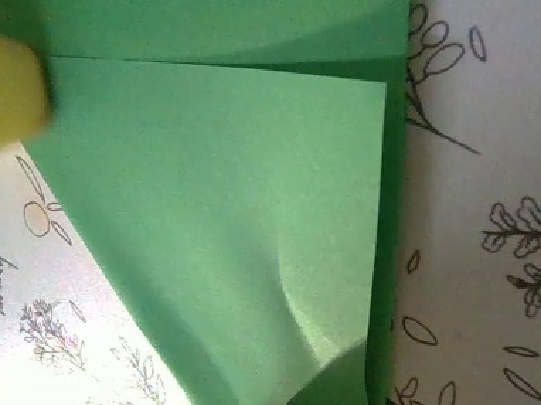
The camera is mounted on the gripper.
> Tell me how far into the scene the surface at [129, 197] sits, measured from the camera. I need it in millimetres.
98 millimetres.
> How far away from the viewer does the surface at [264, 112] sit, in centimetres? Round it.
8 centimetres.
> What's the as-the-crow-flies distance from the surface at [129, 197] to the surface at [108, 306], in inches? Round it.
1 inch.
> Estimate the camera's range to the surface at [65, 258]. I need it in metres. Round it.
0.11 metres.
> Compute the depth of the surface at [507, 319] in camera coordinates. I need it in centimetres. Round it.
7 centimetres.
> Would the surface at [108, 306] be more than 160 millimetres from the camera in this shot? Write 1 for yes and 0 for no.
0
